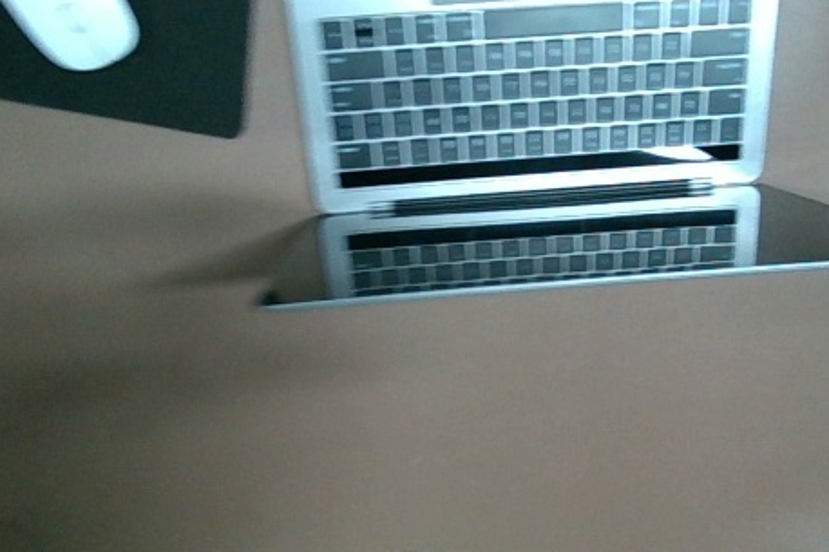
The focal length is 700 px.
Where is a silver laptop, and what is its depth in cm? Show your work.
Pixel: (498, 42)
Endpoints: (294, 50), (771, 50)
Size in pixels = 771 − 294 = 477 px
Physical size ≈ 30.5 cm
Distance from the camera = focal length × physical size ÷ size in pixels = 700 × 30.5 ÷ 477 = 44.8 cm
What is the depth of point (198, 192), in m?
0.463
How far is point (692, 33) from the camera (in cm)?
44.4
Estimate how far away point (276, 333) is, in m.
0.503
